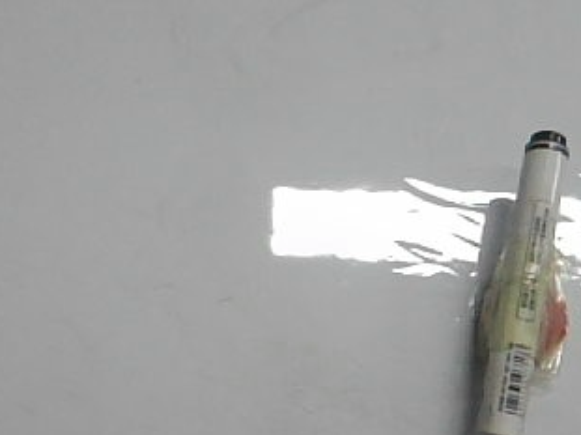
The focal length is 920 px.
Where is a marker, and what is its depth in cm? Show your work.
Pixel: (509, 320)
Edge pixels: (481, 319), (540, 329)
Size in the image = sqrt((540 - 481)^2 + (329 - 319)^2) = 60 px
Real size: about 2.1 cm
Depth = focal length * real size / size in the image = 920 * 2.1 / 60 = 32.2 cm
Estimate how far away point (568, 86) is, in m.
0.377
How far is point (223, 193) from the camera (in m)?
0.353
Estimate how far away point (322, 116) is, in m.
0.367
